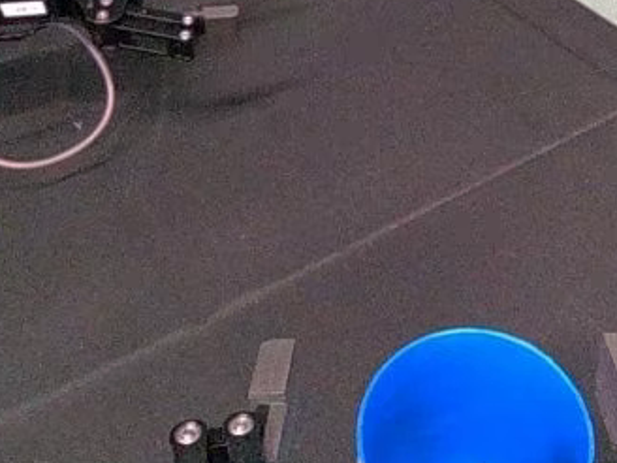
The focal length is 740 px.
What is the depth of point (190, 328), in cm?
34.9
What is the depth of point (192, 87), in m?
0.491
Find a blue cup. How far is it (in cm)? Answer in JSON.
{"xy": [473, 418], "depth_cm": 26.9}
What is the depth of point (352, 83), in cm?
49.1
